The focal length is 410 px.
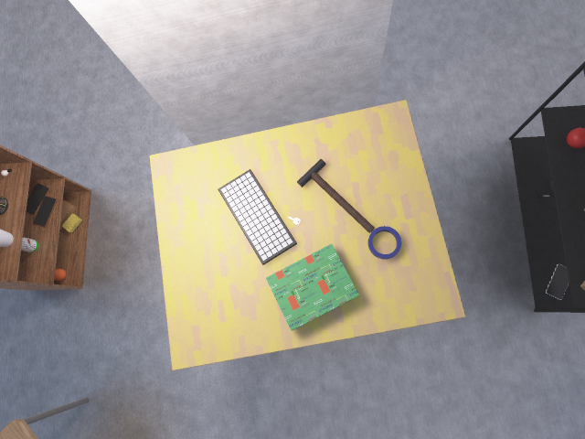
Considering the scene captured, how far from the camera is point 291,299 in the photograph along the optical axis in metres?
1.232

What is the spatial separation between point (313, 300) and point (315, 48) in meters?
0.923

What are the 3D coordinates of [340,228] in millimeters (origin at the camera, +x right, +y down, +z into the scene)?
(154, 28, 1319)

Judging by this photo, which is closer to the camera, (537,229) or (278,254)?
(278,254)

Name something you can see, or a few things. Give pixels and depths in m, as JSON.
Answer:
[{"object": "hammer", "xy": [334, 194], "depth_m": 1.319}, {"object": "keyboard", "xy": [257, 217], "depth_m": 1.342}, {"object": "box", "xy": [312, 286], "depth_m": 1.233}]

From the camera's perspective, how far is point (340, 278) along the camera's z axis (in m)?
1.230

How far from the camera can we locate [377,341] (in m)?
1.948

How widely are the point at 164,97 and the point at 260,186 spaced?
0.622 meters

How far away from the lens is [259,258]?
1312 millimetres

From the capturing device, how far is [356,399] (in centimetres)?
190.3

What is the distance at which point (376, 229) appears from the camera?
1.282 metres

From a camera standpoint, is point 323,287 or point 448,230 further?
point 448,230

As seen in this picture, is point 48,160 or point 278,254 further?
point 48,160

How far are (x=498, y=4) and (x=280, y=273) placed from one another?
205.4cm

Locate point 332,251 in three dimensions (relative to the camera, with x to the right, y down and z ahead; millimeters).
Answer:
(121, 96, 1250)

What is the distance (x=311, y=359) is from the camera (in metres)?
1.962

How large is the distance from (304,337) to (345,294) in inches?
7.34

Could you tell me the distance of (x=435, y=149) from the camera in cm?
212.1
